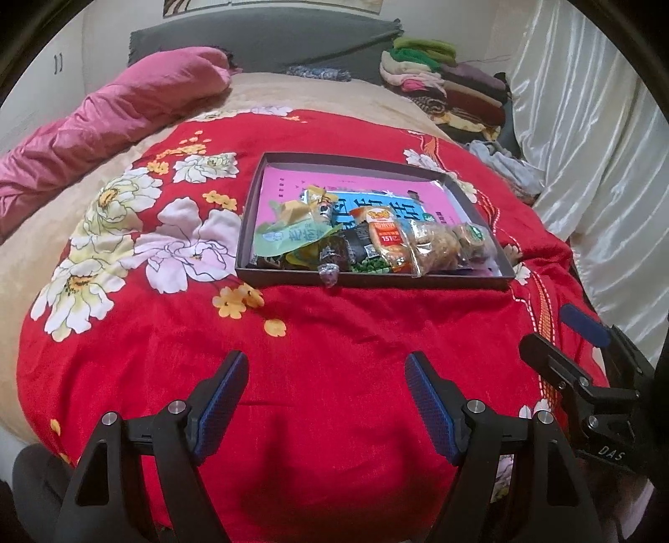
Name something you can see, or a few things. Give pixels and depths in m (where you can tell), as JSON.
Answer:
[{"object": "red flowered blanket", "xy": [318, 334], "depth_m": 0.207}, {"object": "shallow dark tray", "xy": [368, 279], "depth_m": 0.216}, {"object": "pink quilt", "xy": [113, 121]}, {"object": "small silver sweet", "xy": [329, 276], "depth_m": 0.201}]

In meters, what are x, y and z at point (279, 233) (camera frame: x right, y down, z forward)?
(-0.043, -0.045, 0.214)

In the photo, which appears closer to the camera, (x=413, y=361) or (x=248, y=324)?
(x=413, y=361)

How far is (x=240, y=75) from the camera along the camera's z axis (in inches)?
47.39

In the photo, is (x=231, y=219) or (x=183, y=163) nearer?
(x=231, y=219)

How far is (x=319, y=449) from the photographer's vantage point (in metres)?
0.153

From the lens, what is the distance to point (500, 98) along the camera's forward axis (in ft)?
3.851

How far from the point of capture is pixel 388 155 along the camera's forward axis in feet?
1.489

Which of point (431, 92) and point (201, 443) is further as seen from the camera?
point (431, 92)

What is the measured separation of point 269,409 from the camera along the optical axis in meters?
0.165

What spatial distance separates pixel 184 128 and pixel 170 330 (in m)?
0.504

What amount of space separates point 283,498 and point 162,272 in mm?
203

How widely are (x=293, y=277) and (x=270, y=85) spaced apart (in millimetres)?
1180

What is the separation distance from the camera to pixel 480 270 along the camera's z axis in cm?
25.0

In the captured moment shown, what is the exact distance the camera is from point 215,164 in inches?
12.53

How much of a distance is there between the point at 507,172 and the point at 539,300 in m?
1.297

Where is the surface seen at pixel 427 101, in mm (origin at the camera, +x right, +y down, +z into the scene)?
(603, -1145, 1216)

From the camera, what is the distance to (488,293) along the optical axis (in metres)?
0.245
